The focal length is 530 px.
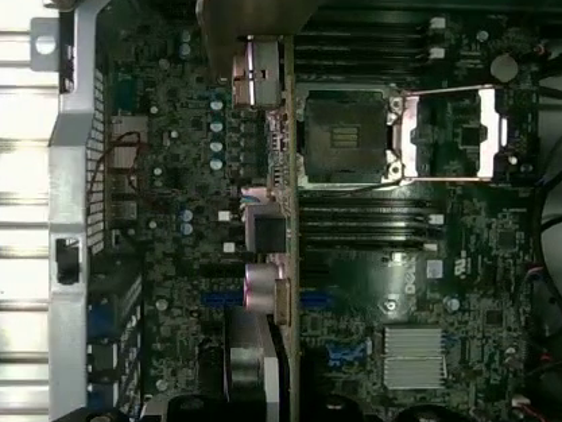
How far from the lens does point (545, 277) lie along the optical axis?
39.2cm

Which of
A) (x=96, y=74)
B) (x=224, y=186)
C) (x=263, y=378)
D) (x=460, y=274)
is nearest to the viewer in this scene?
(x=263, y=378)

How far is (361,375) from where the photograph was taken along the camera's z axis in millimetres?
394

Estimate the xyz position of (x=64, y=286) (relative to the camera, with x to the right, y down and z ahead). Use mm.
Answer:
(-93, 33, 221)

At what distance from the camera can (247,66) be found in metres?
0.119

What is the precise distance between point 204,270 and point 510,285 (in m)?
0.224

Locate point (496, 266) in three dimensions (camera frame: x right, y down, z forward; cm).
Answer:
(15.5, 4.0, 40.0)

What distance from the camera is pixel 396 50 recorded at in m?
0.381

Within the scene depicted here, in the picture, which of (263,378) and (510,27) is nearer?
(263,378)

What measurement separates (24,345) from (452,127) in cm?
35.3

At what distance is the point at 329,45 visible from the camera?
1.235 ft

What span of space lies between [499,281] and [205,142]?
236 mm

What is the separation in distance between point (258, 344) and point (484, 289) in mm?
317

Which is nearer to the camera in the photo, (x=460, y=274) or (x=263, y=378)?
(x=263, y=378)

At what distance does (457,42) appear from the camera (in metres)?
0.390

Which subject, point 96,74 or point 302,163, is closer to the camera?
point 96,74

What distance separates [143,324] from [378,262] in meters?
0.174

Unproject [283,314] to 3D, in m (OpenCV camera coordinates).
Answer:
(0.000, 0.025, 0.129)

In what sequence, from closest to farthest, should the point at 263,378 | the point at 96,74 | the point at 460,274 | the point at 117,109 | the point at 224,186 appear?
the point at 263,378 → the point at 96,74 → the point at 117,109 → the point at 224,186 → the point at 460,274

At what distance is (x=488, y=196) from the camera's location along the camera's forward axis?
0.399m

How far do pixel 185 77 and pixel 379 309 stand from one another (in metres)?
0.216

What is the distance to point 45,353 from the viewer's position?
0.384m

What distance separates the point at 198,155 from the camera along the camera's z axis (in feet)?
1.217
